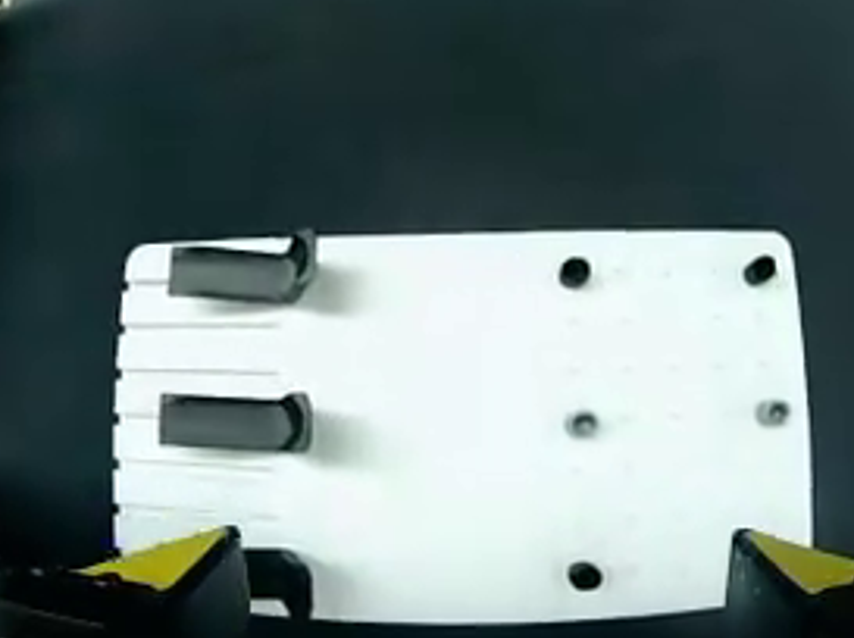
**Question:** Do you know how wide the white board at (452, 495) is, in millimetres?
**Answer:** 156mm.

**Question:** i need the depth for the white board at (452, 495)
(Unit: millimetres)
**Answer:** 248mm.

